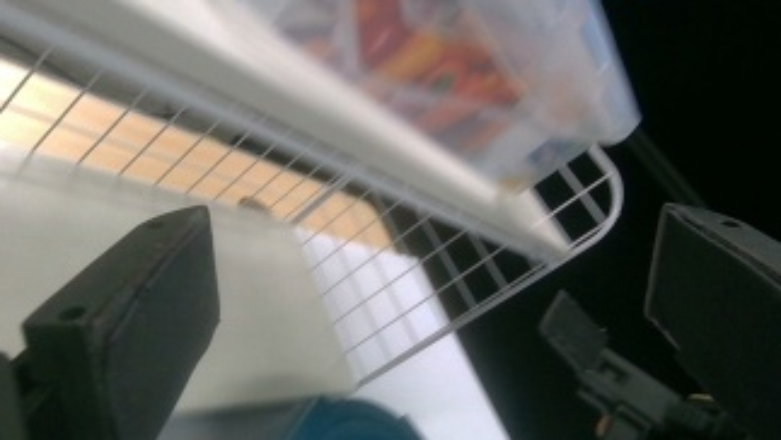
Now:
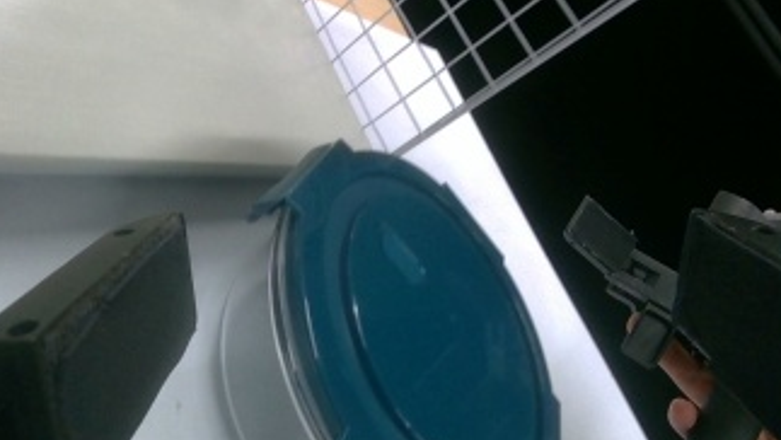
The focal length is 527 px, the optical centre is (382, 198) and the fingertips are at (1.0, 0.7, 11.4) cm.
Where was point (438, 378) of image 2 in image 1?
out of view
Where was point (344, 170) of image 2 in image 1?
[324, 420]
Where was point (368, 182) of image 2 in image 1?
[343, 426]
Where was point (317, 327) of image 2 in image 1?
out of view
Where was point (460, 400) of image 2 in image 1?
out of view
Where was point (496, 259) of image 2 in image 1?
out of view
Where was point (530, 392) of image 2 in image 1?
out of view
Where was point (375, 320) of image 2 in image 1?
out of view
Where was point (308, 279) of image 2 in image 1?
out of view
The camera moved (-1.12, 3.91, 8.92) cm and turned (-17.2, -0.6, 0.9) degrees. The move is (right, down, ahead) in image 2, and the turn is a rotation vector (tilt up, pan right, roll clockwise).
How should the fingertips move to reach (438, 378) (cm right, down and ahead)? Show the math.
In image 1: out of view, so can't triangulate
Depth by eye ≈ 17.1 cm
Right of the camera = (x - centre x) × depth / focal length = (438 - 382) × 17.1 / 527 = 1.8 cm
Down from the camera = (y - centre y) × depth / focal length = (378 - 198) × 17.1 / 527 = 5.8 cm
Offset = (right, down, depth) - fingertips = (1.8, 5.8, 17.1) - (1.0, 0.7, 11.4) = (0.8, 5.1, 5.7) cm
Between the fingers? no
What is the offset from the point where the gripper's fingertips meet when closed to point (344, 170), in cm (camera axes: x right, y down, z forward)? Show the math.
In image 1: (324, 420)
Lens distortion: small
Corrected for the turn = (324, 420) rotated by (17.2, 0.6, -0.9) degrees = (336, 251)
Disparity in y = 251 - 170 = 81 px
Pixels from centre = 251 - 198 = 53 px
Depth = (focal length × move down - pixels from centre × move ahead) / disparity = (527 × 3.91 - 53 × 8.92) / 81 = (2060.57 - 472.76) / 81 = 1587.81 / 81 = 19.6 cm
Right of the camera = (x - centre x) × depth / focal length = (344 - 382) × 19.6 / 527 = -1.4 cm
Down from the camera = (y - centre y) × depth / focal length = (170 - 198) × 19.6 / 527 = -1.0 cm
Offset = (right, down, depth) - fingertips = (-1.4, -1.0, 19.6) - (1.0, 0.7, 11.4) = (-2.4, -1.7, 8.2) cm
Between the fingers? no
